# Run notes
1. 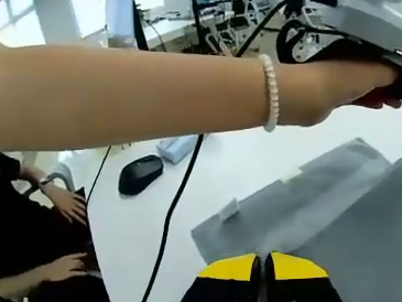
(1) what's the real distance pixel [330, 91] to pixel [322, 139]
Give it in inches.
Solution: Approximately 11.2 inches.
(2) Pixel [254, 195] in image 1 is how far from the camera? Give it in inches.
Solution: Approximately 13.6 inches.
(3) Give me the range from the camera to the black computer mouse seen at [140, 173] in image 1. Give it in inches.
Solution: Approximately 16.5 inches.
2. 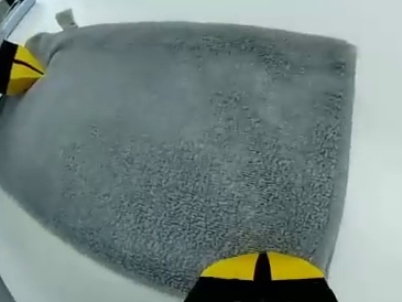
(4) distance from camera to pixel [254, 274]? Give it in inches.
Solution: Approximately 3.4 inches.
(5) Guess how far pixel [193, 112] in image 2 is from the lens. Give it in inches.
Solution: Approximately 5.9 inches.
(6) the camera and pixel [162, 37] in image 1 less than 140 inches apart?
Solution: Yes.
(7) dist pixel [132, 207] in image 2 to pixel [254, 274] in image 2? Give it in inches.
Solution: Approximately 3.2 inches.
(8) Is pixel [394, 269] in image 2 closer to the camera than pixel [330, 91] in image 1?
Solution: Yes.
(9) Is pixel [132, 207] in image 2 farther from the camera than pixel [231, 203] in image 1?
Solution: No.
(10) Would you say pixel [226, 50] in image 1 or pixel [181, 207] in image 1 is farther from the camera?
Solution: Pixel [226, 50] in image 1.
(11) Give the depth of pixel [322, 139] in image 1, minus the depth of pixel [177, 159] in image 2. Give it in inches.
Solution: 9.9 inches.
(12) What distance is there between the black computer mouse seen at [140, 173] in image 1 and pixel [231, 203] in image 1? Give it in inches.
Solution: Approximately 7.6 inches.
